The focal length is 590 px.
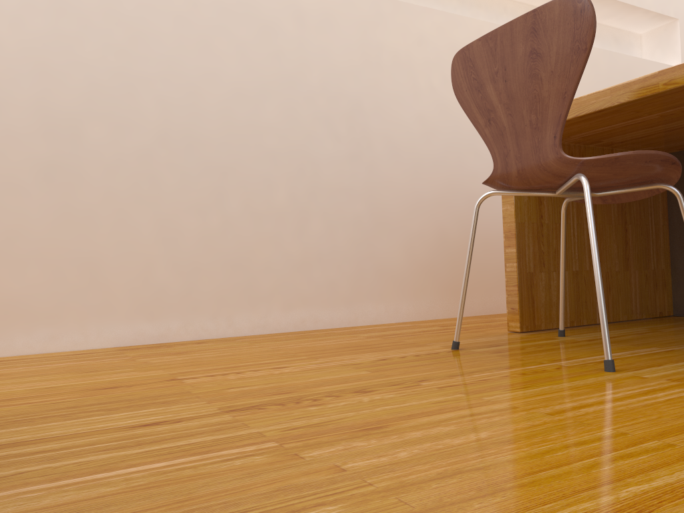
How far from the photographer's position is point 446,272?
2290 mm

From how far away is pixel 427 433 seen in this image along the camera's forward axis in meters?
0.68

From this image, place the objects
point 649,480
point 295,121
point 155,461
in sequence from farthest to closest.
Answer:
point 295,121, point 155,461, point 649,480

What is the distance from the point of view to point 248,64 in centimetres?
193

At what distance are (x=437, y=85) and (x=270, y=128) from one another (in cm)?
74

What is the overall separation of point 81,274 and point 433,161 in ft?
4.32

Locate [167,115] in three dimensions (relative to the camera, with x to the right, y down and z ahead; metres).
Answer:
(-0.53, -0.42, 1.79)

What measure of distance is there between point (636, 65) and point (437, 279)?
165 cm

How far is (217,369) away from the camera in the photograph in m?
1.21

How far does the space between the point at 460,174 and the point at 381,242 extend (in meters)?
0.47

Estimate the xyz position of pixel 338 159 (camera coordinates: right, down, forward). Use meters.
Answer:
(-0.01, -0.34, 2.08)

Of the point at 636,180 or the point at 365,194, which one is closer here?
the point at 636,180

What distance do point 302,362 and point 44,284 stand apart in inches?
32.1

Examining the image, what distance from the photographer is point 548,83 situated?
115 cm

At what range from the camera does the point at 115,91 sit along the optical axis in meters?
1.72

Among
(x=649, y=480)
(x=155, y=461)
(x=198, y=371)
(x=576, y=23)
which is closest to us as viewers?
(x=649, y=480)

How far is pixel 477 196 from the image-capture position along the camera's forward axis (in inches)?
93.8

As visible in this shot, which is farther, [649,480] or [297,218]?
[297,218]

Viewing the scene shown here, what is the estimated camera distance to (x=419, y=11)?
89.7 inches

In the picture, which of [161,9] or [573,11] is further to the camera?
[161,9]

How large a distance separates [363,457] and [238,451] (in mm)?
137

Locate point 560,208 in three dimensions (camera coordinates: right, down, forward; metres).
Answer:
(0.65, -0.14, 1.77)

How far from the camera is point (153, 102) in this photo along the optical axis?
177 cm
